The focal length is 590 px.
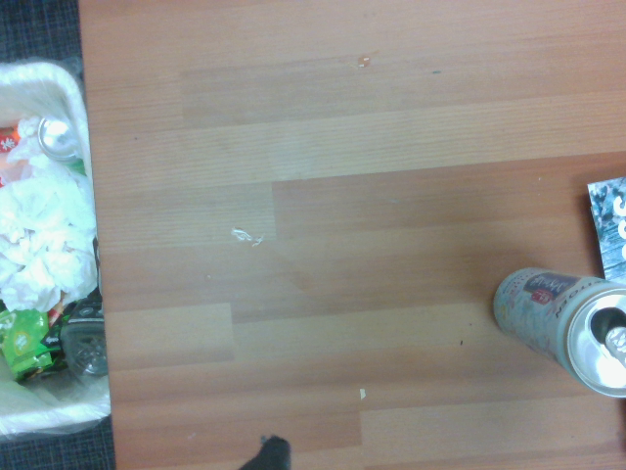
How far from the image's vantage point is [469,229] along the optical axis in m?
0.434

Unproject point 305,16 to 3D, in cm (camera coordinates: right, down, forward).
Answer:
(-0.6, -15.6, 43.9)

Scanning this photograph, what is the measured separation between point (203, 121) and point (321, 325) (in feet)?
0.570

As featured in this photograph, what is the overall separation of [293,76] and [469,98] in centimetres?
12.9

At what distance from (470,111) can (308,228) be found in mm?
146

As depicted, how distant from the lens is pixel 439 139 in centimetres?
43.5

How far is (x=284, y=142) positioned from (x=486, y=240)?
16.5cm

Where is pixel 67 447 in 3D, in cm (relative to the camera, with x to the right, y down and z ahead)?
(-47.8, 42.3, 115.8)

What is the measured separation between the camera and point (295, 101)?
0.438m

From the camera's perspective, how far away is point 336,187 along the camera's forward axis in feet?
1.435

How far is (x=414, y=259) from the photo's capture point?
0.435 meters

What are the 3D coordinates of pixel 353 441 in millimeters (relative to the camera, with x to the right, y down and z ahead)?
(29, 155, 435)

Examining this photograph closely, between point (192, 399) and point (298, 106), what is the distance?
23.0 cm

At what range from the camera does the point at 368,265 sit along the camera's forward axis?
0.436m

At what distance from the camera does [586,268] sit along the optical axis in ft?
1.415

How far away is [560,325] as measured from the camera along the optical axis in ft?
0.978

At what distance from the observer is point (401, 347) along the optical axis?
435mm

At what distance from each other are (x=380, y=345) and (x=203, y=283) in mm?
138
